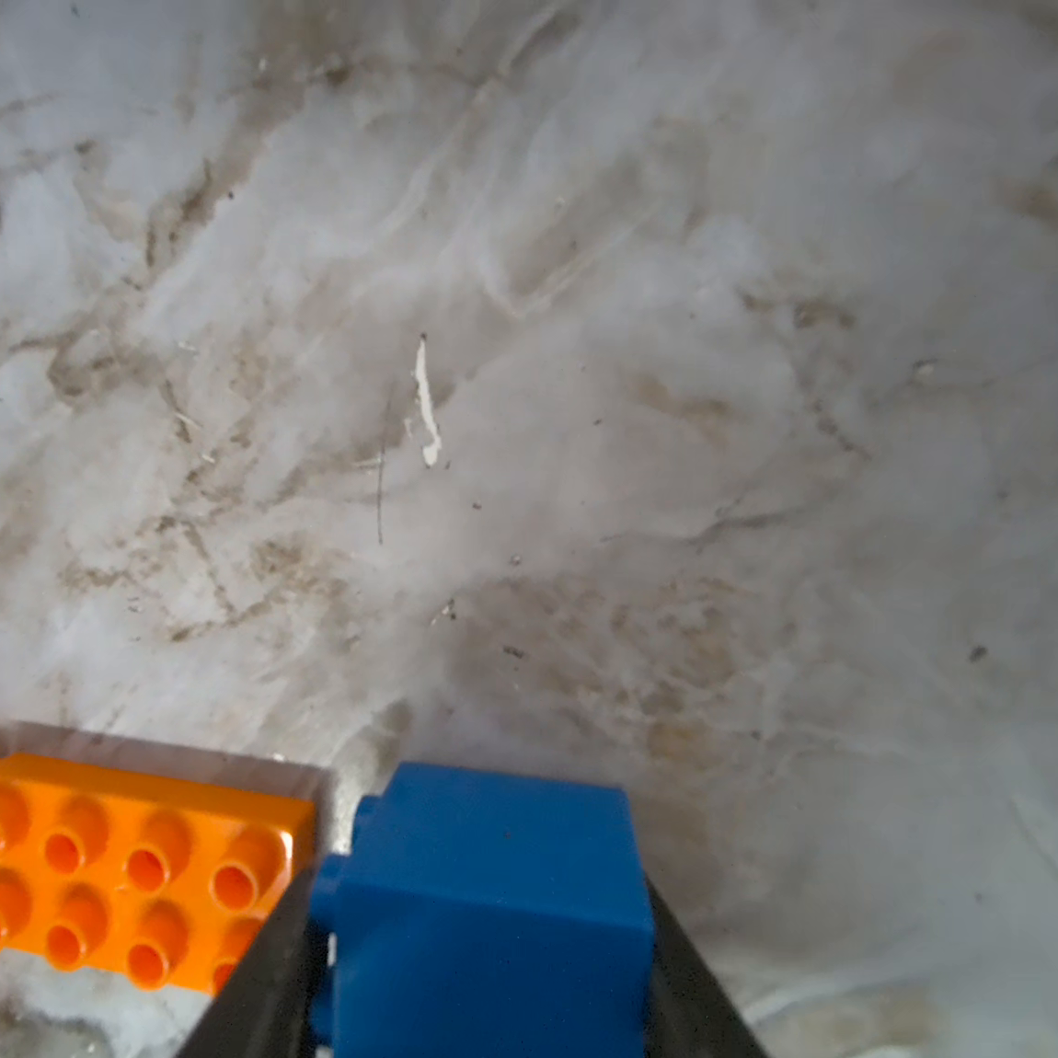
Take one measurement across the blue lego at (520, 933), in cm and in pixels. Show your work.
True span ≈ 3.8 cm
Edges: (330, 933), (653, 933)
Span in the image = 653 − 330 = 323 px
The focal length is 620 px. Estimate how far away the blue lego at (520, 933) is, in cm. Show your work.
Distance = focal length × true span / span in the image = 620 × 3.8 / 323 = 7.3 cm
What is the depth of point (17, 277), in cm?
11.3
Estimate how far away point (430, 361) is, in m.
0.101
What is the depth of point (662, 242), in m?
0.093
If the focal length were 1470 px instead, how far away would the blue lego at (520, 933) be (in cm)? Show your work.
Distance = focal length × true span / span in the image = 1470 × 3.8 / 323 = 17.3 cm
